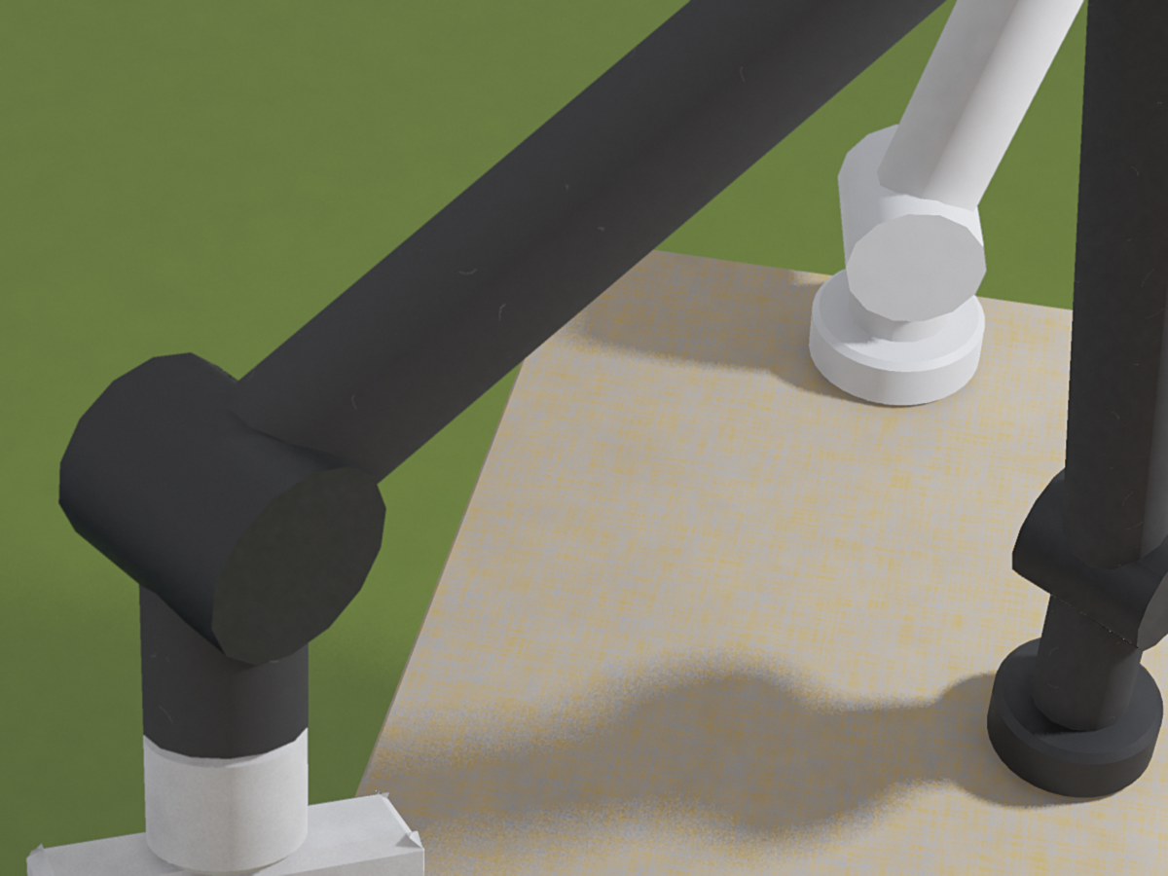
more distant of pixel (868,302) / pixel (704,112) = Pixel (868,302).
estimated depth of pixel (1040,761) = 1.08 meters.
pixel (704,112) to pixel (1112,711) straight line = 0.56 meters.
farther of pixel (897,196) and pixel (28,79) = Pixel (28,79).
